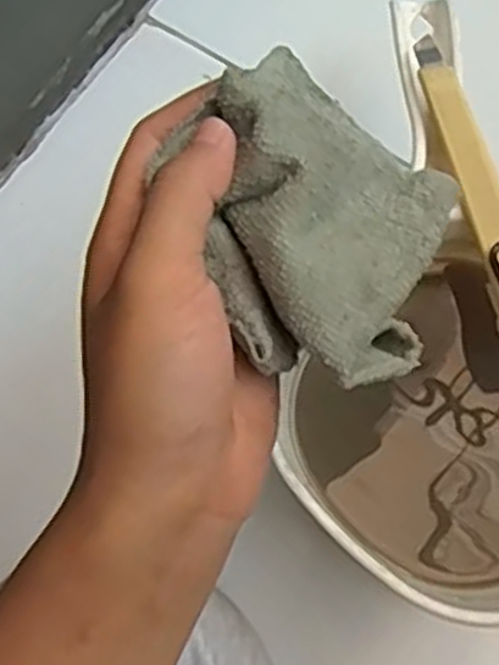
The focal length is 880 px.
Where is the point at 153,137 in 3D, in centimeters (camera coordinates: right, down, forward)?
(-2.9, -5.9, 26.3)

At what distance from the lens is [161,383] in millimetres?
224

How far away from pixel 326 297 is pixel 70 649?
0.112 metres

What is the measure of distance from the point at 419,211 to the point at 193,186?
6.7 cm

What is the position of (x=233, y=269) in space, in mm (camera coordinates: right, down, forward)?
(-5, -19, 257)

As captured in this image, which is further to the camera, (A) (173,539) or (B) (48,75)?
(B) (48,75)

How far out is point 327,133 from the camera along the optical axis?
0.830 feet

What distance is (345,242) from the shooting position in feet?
0.807

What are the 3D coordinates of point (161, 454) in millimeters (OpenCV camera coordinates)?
(-22, 30, 229)

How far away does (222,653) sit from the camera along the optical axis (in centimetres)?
34.1

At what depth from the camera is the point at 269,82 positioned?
250 millimetres

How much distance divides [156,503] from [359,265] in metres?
0.082

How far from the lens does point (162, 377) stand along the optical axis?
22.4cm

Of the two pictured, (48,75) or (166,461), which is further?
(48,75)

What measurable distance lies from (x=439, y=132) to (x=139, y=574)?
22.2cm

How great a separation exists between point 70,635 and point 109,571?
0.066 ft

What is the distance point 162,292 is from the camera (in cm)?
22.3

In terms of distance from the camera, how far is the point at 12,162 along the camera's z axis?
1.679ft

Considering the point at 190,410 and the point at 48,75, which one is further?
the point at 48,75

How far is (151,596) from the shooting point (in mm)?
242

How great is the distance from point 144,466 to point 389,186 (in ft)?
0.347
